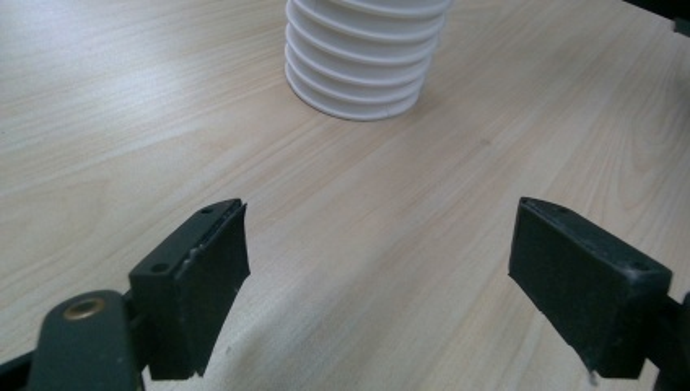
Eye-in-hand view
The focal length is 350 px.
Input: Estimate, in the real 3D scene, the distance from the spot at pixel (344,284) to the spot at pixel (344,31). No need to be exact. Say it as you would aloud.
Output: Eleven centimetres
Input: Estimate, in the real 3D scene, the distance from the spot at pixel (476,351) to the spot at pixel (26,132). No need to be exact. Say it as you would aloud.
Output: Twenty-two centimetres
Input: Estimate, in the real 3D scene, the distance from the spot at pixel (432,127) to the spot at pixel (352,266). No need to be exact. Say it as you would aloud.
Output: Eleven centimetres
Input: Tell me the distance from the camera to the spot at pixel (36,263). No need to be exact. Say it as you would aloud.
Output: Thirteen centimetres
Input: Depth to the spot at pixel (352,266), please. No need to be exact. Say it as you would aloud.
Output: Fifteen centimetres
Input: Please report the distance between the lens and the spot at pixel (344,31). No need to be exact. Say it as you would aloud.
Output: Sixteen centimetres
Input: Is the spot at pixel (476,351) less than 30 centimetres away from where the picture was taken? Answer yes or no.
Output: Yes
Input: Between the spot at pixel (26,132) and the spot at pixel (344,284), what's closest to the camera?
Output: The spot at pixel (344,284)
